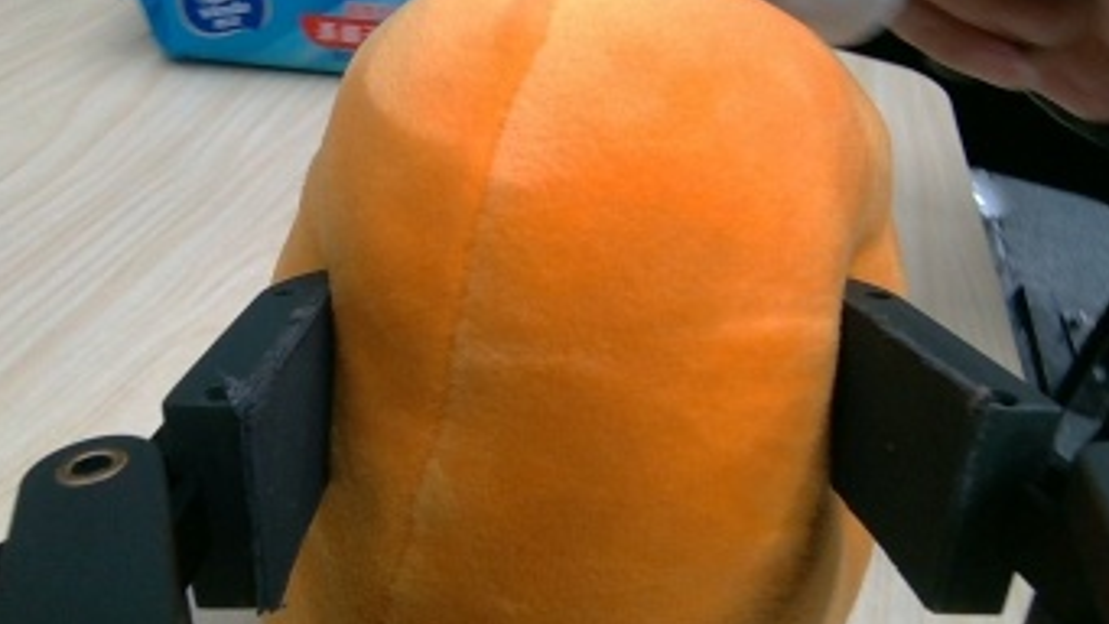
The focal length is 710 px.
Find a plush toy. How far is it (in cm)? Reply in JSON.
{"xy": [583, 307], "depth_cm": 7.0}
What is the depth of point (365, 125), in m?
0.08
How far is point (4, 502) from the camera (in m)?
0.16
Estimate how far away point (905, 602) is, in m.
0.17
